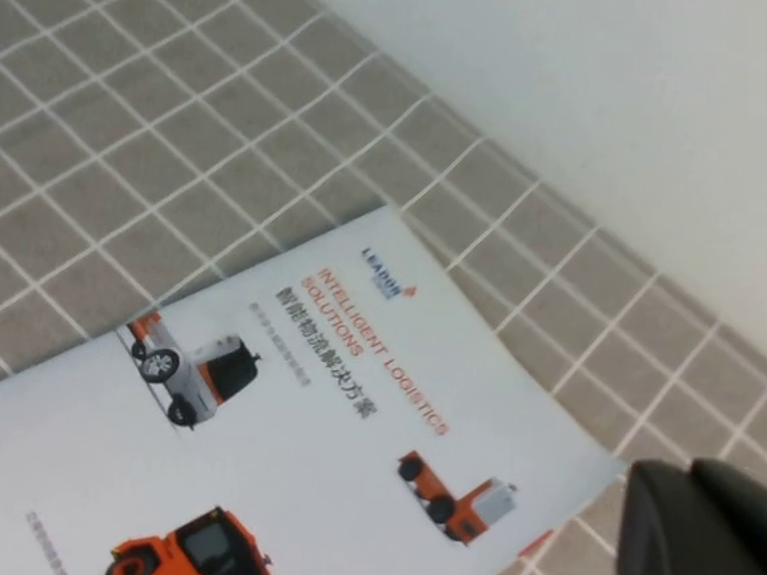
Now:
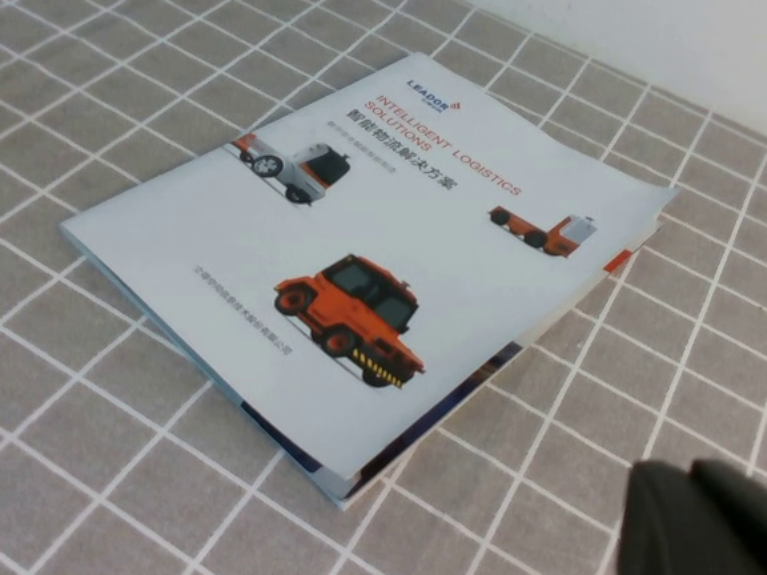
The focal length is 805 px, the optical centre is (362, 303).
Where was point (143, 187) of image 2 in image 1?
[12, 380]
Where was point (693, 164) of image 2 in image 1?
[672, 395]
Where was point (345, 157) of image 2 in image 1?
[256, 358]
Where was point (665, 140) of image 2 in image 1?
[649, 357]
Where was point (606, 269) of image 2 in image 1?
[518, 555]
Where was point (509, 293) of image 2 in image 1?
out of view
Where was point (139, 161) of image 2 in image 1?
[18, 339]
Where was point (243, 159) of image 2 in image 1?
[134, 352]
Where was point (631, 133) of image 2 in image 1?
[613, 343]
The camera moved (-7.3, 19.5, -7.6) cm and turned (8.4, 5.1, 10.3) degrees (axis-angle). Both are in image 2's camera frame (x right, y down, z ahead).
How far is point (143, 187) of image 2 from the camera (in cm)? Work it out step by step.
Match in image 1: (12, 380)
Lens distortion: small
Without the rotation = (12, 380) rotated by (-8.4, -5.1, -10.3) degrees = (-57, 581)
Parallax in y = 581 − 187 = 394 px
Pixels from centre = 581 − 303 = 278 px
Depth = (focal length × move down − pixels from centre × move ahead) ÷ parallax = (805 × 19.5 − 278 × (-7.6)) ÷ 394 = (15697.5 − (-2112.8)) ÷ 394 = 17810.3 ÷ 394 = 45.2 cm
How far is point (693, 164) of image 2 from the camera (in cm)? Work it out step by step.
Match in image 1: (672, 395)
Lens distortion: small
Without the rotation = (672, 395) rotated by (-8.4, -5.1, -10.3) degrees = (620, 461)
Parallax in y = 461 − 164 = 297 px
Pixels from centre = 461 − 303 = 158 px
Depth = (focal length × move down − pixels from centre × move ahead) ÷ parallax = (805 × 19.5 − 158 × (-7.6)) ÷ 297 = (15697.5 − (-1200.8)) ÷ 297 = 16898.3 ÷ 297 = 56.9 cm
